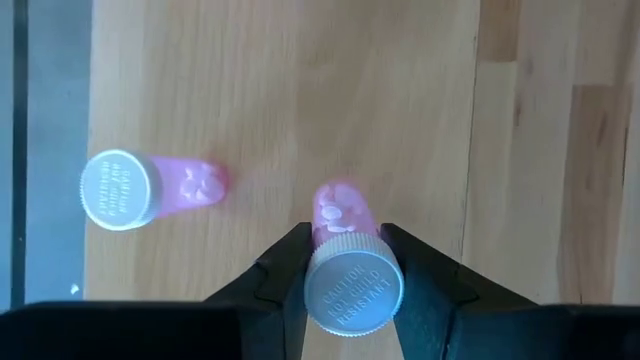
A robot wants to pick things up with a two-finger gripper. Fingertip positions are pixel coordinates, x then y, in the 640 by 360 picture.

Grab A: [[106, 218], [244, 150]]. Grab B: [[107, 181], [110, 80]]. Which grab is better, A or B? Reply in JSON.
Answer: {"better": "A", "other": "slips"}

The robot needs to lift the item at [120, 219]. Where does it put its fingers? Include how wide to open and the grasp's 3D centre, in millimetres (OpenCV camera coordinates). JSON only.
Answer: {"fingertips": [[165, 128], [177, 243]], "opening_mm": 47, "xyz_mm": [-62, 2, 132]}

